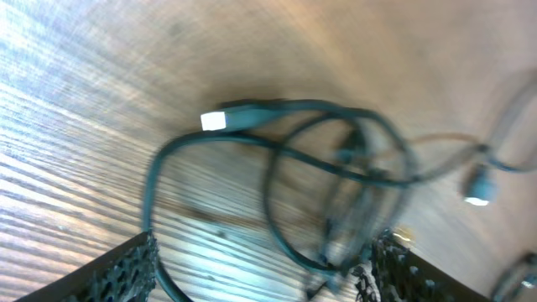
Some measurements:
fingertips to the blue-tipped plug seen at (480, 189) under 20 cm?
Answer:
No.
